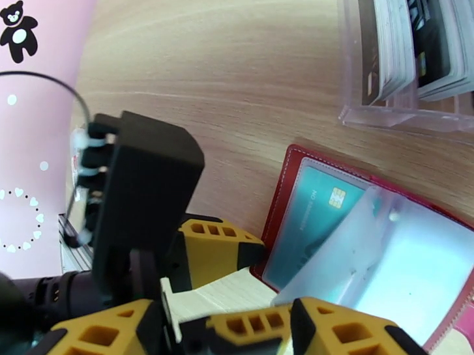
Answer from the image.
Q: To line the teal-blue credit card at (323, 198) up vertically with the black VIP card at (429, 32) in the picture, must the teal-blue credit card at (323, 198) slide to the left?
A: no
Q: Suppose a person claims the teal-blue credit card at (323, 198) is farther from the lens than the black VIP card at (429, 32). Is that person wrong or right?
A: right
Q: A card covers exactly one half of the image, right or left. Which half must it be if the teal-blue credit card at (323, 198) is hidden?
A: right
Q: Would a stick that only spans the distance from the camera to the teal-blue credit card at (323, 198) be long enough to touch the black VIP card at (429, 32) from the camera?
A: yes
